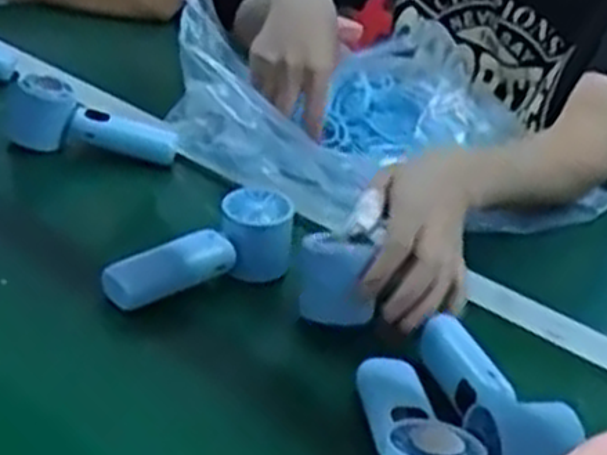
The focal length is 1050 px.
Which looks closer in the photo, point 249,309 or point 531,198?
point 249,309

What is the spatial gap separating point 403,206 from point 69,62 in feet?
2.790

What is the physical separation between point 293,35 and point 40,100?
238mm

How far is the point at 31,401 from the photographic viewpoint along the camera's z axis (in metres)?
0.748

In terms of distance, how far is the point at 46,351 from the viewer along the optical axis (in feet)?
2.471

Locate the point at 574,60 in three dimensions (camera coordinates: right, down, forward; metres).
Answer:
(0.276, -0.171, 1.108)

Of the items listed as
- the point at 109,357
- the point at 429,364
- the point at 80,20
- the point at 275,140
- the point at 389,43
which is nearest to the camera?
the point at 429,364

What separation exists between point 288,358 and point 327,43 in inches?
11.95

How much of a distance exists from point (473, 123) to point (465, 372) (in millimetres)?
408

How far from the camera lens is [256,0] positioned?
118.0 centimetres

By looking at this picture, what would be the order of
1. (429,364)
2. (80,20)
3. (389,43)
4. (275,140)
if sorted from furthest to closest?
(80,20), (389,43), (275,140), (429,364)

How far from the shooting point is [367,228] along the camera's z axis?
755 mm

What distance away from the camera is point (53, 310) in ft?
2.488

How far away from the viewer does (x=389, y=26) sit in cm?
124.2

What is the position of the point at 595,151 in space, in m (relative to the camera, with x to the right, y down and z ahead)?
(0.266, -0.069, 0.991)

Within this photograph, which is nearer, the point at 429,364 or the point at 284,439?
the point at 429,364

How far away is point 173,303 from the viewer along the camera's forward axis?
0.794 metres

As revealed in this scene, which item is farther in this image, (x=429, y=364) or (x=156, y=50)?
(x=156, y=50)

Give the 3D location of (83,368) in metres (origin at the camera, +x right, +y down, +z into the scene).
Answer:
(-0.164, 0.105, 0.769)

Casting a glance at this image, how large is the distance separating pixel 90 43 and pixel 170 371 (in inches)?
30.83

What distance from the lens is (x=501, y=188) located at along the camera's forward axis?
94.3 centimetres

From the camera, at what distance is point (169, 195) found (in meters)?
0.984

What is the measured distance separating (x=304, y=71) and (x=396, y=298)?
0.996ft
